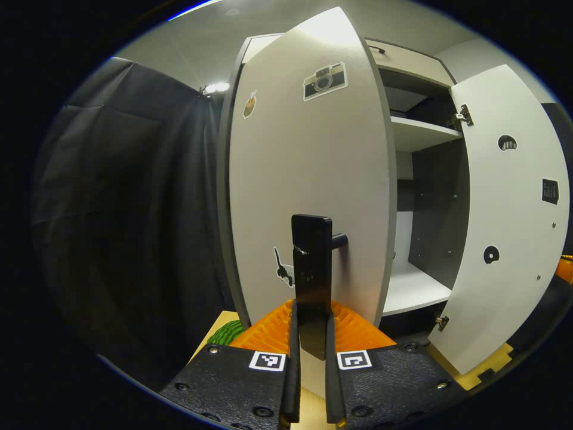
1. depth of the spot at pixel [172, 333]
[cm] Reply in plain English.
The z-distance from the camera to the spot at pixel [172, 333] is 56.1 centimetres.
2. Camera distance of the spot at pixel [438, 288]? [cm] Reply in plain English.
The spot at pixel [438, 288] is at a depth of 33.0 centimetres.
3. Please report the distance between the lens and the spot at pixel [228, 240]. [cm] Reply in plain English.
From where the picture was taken, the spot at pixel [228, 240] is about 26.2 centimetres away.
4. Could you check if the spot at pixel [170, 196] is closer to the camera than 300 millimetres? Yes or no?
No.
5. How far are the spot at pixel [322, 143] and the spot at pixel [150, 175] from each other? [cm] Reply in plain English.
The distance from the spot at pixel [322, 143] to the spot at pixel [150, 175] is 65.8 centimetres.
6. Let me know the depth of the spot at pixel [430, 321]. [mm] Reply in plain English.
The spot at pixel [430, 321] sits 331 millimetres from the camera.
